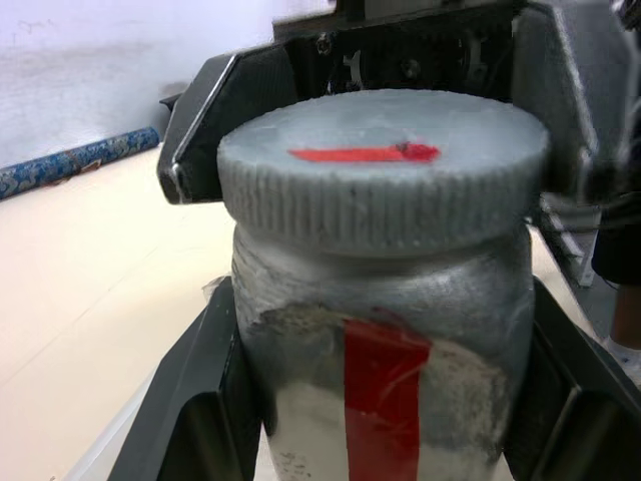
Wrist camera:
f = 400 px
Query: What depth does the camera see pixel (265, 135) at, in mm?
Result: Pixel (265, 135) sits about 61 millimeters away.
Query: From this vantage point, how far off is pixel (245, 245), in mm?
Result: About 60 millimeters.
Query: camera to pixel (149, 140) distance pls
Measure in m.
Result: About 0.811 meters from the camera.
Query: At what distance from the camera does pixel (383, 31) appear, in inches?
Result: That's 3.6 inches.
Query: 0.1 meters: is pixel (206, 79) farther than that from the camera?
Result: no
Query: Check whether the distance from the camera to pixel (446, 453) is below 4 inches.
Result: yes
